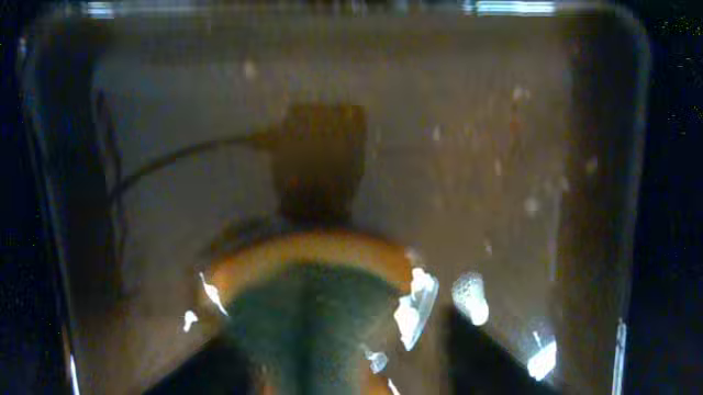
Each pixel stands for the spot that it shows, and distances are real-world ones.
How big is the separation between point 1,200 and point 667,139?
178 mm

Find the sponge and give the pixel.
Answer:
[313, 318]

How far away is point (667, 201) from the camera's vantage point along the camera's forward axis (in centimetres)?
10.4

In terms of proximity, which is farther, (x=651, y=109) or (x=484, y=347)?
(x=651, y=109)

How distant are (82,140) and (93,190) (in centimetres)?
1.4

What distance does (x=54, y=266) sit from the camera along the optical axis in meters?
0.099

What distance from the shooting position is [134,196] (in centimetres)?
9.9

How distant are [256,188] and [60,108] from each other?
55 mm

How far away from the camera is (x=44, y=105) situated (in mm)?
93

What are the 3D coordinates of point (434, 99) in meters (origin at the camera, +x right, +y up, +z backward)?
(0.023, 0.029, -0.103)

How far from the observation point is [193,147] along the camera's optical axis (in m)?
0.099

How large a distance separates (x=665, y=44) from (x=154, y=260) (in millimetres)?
159

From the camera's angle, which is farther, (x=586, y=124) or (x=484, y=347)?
(x=586, y=124)

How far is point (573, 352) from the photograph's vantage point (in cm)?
12.1

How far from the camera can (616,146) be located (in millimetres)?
110

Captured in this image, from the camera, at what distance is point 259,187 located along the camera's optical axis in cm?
10.2

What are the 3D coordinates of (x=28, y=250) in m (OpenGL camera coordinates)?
(-0.085, -0.014, -0.092)

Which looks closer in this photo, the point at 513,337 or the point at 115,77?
the point at 115,77
